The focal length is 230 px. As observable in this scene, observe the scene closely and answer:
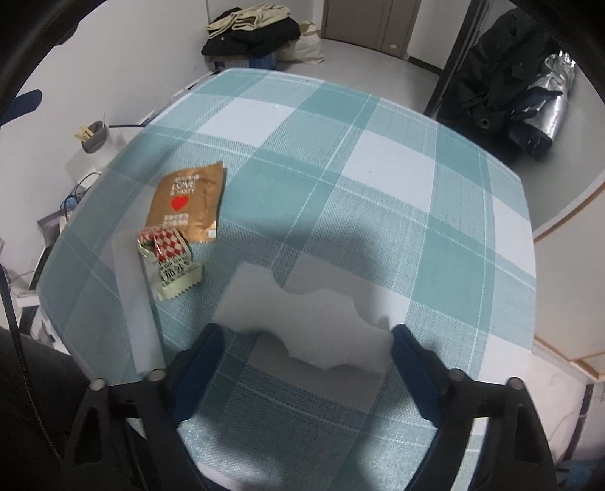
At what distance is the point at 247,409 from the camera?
106 millimetres

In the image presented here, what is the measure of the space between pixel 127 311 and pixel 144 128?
21.1 centimetres

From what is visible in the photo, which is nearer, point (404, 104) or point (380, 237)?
point (380, 237)

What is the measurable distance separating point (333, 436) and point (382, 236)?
0.128 meters

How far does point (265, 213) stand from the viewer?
0.151 meters

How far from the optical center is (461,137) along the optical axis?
206 mm

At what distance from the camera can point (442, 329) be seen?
0.417 feet

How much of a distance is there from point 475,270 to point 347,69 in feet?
5.290

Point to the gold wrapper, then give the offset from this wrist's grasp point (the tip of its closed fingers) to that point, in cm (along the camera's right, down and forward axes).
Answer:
[189, 204], offset (-8.3, -7.6, 1.3)

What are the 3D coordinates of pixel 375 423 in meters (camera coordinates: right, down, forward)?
(0.038, 0.092, 0.106)

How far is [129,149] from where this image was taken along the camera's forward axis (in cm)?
17.1

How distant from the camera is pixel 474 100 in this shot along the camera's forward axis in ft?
0.801

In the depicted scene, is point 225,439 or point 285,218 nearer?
point 225,439

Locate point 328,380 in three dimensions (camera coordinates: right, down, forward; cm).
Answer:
(1.1, 6.4, 11.5)

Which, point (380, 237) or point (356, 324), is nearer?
point (356, 324)

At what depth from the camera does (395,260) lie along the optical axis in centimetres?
14.4

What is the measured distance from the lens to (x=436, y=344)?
12.4cm

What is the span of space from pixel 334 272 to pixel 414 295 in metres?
0.053
